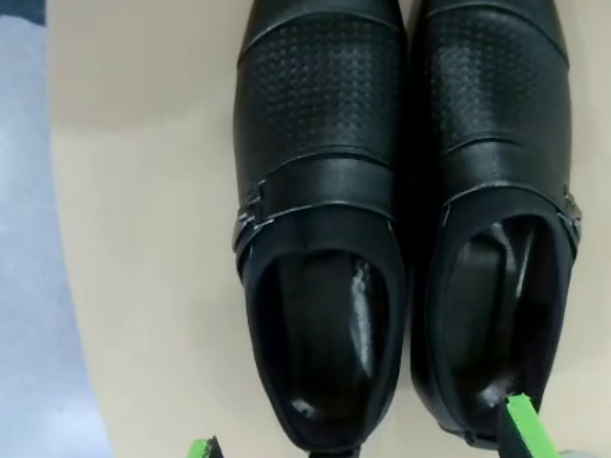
(1) Pixel (x=454, y=130) closer than 50 centimeters to the lens? Yes or no?
Solution: yes
(2) what's the gap in depth from the shoes at (x=398, y=192) to pixel (x=66, y=209)
In centimetres, please.
Solution: ~9.7 centimeters
(3) In terms of distance from the camera, does pixel (x=468, y=39) exceed pixel (x=607, y=261)? Yes or no?
Solution: no
